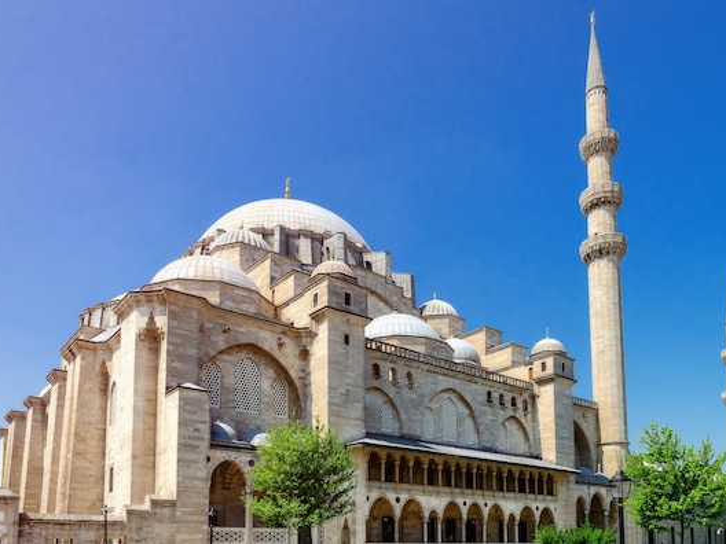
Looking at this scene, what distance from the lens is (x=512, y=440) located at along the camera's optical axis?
113 feet

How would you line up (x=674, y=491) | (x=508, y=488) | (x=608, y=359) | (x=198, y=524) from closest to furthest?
1. (x=198, y=524)
2. (x=674, y=491)
3. (x=508, y=488)
4. (x=608, y=359)

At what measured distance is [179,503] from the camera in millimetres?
20920

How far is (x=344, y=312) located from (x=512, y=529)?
494 inches

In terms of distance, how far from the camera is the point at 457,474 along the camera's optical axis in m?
29.4

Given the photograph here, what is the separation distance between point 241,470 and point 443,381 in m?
11.2

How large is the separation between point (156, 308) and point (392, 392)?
9940 mm

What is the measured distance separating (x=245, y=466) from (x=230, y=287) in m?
7.42

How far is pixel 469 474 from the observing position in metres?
29.8

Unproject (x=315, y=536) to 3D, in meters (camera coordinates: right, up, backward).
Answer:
(-1.44, -8.05, -23.45)

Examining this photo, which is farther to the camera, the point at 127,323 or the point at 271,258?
the point at 271,258

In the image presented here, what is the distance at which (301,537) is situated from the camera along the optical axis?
21.4 m

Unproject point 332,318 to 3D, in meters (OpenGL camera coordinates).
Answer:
(-1.06, -1.59, -26.51)

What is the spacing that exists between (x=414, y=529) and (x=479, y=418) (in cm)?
593

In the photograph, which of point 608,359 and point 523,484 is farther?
point 608,359

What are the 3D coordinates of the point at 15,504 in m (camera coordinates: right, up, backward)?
(-8.17, -5.49, -18.29)

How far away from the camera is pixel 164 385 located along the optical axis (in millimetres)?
22795

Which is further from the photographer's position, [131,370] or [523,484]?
[523,484]

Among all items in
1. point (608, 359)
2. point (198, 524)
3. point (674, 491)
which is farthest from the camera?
point (608, 359)

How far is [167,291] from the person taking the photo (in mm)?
23171

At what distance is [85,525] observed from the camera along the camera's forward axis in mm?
19313

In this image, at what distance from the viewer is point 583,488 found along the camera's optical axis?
34.7 metres

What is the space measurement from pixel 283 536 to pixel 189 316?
7200mm
